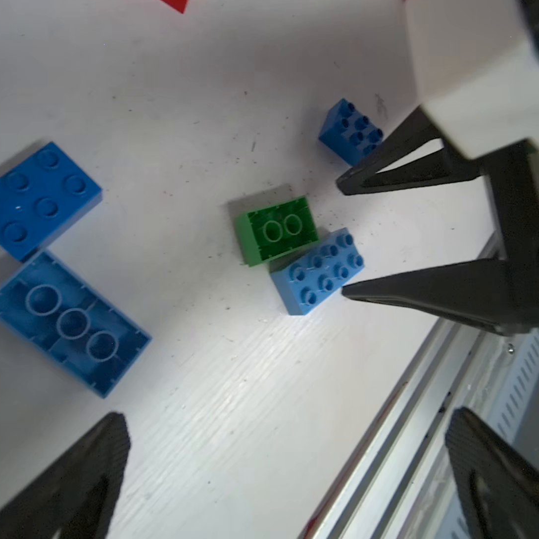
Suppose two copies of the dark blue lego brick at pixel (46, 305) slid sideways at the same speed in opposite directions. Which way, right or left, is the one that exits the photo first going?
left

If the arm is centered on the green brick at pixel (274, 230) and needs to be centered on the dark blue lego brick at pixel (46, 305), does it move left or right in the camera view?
left

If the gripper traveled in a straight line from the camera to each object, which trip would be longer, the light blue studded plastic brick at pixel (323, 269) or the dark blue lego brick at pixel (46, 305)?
the light blue studded plastic brick

